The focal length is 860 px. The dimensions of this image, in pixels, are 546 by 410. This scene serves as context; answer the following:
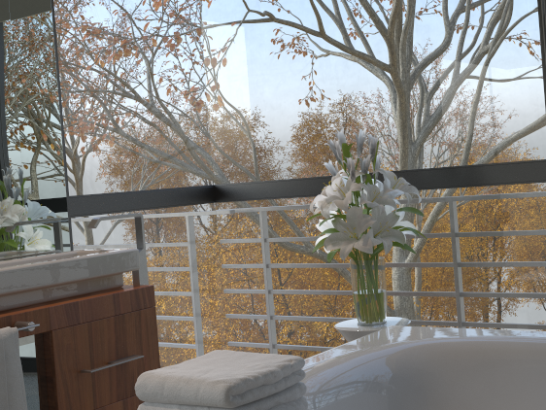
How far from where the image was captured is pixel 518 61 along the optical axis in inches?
212

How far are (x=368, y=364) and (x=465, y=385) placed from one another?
13.1 inches

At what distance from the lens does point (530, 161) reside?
3479 mm

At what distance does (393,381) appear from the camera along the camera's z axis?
109 inches

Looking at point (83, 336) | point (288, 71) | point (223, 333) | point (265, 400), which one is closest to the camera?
point (265, 400)

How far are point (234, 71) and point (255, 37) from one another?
1.13ft

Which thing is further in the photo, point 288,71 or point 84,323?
point 288,71

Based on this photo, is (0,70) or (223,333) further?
(223,333)

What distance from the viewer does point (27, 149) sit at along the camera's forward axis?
353 centimetres

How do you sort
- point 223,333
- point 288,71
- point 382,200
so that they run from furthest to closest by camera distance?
1. point 223,333
2. point 288,71
3. point 382,200

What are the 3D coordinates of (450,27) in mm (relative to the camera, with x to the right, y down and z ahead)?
(3556, -3555, 17072)

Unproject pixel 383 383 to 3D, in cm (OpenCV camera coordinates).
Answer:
(35, 57, 274)

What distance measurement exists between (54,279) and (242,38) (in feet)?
13.9

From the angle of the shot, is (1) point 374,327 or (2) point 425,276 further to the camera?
(2) point 425,276

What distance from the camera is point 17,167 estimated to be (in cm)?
347

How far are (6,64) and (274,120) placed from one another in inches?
138

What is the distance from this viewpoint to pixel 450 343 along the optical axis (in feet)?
9.45

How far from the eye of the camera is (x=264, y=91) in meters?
6.90

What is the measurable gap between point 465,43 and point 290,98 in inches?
60.0

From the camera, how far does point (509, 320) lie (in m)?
5.26

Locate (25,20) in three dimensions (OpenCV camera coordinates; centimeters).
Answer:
(-101, -75, 355)

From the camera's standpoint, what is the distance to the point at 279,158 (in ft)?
22.1

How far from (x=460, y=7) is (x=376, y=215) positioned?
14.6m
